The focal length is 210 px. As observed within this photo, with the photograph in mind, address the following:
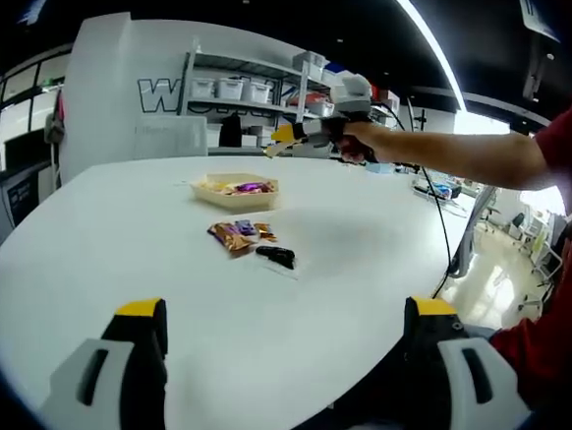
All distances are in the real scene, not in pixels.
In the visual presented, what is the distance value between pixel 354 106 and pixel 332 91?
0.054 m

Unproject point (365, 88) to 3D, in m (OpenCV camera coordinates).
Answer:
(0.139, -0.219, 0.292)

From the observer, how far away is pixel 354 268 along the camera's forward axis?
255mm

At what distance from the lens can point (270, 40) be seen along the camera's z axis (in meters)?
2.317

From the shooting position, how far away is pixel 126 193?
40.4 centimetres

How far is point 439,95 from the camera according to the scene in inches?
139.43

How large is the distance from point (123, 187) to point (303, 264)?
1.732 feet

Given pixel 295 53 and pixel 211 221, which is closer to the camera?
pixel 211 221

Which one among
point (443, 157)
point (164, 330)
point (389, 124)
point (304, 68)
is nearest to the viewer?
point (164, 330)

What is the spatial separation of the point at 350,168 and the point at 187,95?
5.436ft

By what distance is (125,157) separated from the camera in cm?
185.3

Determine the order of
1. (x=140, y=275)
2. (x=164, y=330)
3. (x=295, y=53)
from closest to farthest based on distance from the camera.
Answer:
(x=164, y=330)
(x=140, y=275)
(x=295, y=53)

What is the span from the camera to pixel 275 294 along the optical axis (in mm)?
198

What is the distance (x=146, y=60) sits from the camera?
1520 millimetres

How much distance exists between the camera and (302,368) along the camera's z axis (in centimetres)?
12.2

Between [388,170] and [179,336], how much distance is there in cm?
162.2

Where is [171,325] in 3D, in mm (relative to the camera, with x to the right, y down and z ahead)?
(-96, 94, 137)

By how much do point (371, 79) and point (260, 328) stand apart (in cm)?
512.1

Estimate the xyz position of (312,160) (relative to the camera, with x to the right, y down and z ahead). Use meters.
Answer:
(0.183, -0.377, 1.411)

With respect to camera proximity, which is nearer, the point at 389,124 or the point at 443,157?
the point at 443,157

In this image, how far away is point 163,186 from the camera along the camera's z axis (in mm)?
489

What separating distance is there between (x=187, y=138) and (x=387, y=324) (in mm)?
1214
